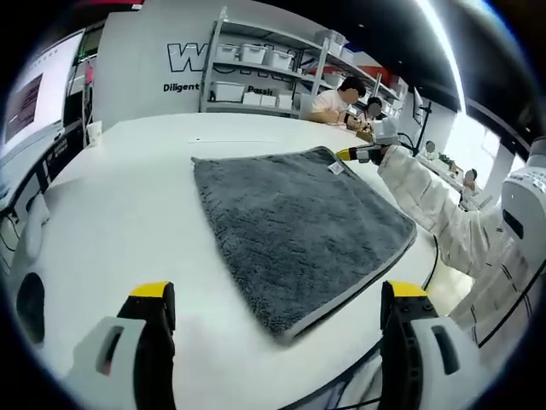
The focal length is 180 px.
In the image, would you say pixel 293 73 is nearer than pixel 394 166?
No

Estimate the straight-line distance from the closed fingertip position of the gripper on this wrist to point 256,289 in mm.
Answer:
42

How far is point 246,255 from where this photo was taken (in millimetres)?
182

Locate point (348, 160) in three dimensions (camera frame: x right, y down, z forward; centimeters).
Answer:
(18.9, -11.6, 44.1)

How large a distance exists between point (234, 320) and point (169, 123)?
31.87 inches

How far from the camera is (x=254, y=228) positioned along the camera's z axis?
0.220m

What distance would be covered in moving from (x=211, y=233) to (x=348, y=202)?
9.67 inches

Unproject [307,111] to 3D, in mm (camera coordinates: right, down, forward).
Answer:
(302, -912, 1594)

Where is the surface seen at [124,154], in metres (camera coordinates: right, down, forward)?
(-0.413, -0.136, 0.347)

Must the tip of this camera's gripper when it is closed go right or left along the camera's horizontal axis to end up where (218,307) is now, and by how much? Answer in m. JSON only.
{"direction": "left", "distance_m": 0.051}

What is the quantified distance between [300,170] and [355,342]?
0.341 meters

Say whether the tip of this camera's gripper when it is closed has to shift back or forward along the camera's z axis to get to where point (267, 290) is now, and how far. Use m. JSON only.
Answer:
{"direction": "forward", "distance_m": 0.029}

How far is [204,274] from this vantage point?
0.167 metres

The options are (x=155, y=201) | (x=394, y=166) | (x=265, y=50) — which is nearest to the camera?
(x=155, y=201)

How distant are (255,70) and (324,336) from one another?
3.079 meters

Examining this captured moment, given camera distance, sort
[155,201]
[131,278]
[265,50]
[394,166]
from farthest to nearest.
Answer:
[265,50]
[394,166]
[155,201]
[131,278]

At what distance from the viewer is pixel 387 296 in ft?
0.270

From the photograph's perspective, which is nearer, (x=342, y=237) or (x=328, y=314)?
(x=328, y=314)

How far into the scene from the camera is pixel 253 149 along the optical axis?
1.596ft

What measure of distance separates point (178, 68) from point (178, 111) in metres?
0.665

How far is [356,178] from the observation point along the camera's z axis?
42.7 centimetres

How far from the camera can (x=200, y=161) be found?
13.77 inches

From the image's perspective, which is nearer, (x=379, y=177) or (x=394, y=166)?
(x=394, y=166)

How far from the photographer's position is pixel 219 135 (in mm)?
553

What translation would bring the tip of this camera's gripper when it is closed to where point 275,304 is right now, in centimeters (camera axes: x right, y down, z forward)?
(0.1, 3.7, 1.7)

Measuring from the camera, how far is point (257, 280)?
16.1 cm

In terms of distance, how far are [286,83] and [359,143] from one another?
2365 millimetres
